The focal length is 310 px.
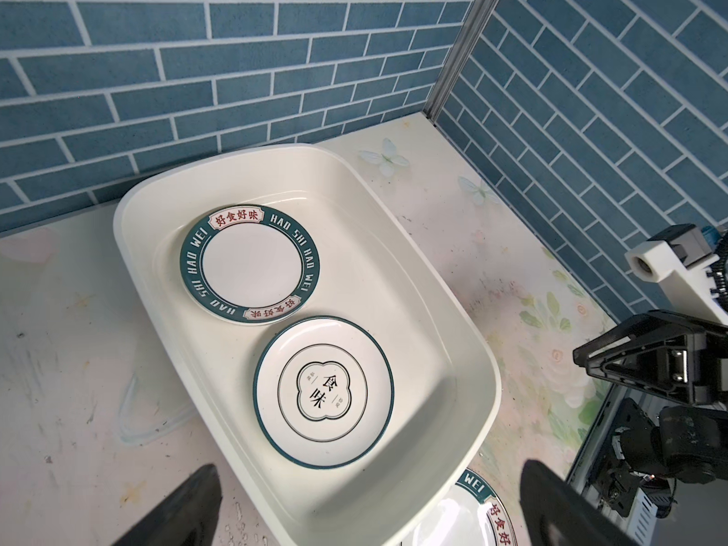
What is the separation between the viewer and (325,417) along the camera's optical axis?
0.37 metres

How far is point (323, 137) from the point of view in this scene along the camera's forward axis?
0.68m

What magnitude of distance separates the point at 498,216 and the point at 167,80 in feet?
2.11

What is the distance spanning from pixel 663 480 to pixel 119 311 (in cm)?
85.9

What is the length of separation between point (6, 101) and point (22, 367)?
253 mm

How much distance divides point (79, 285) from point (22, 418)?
0.469 ft

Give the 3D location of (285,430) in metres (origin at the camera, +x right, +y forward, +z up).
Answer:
(-0.092, 0.352, -0.175)

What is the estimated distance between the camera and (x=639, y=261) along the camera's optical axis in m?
0.29

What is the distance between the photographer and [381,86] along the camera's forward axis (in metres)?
0.68

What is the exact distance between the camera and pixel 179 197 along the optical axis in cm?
40.8

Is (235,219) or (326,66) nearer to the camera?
(235,219)

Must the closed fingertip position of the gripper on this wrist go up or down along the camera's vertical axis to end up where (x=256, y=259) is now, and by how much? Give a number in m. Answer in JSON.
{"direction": "up", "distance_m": 0.074}

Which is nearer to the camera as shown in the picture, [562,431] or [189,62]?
[189,62]

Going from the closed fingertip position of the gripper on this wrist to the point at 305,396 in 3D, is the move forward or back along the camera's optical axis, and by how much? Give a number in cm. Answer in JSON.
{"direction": "forward", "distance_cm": 28.8}

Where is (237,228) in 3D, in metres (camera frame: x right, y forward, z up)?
(-0.184, 0.456, 0.058)

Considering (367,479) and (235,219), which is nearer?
(367,479)

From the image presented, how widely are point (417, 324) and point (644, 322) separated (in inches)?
10.54

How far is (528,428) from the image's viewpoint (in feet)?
1.54

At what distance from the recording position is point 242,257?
43.8cm

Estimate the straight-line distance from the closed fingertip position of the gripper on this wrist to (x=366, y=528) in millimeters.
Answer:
280

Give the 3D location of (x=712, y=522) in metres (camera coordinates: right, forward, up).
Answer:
(0.607, 0.486, -0.401)

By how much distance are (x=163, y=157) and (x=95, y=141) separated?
0.08 m

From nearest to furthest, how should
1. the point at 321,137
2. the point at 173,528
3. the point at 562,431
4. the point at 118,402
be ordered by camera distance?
the point at 173,528, the point at 118,402, the point at 562,431, the point at 321,137

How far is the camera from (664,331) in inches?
10.51

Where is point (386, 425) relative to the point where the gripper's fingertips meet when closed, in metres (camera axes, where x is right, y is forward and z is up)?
(0.028, 0.284, -0.123)

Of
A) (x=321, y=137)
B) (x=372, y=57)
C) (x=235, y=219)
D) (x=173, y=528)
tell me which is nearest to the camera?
(x=173, y=528)

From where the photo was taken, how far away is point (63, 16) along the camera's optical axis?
0.31 metres
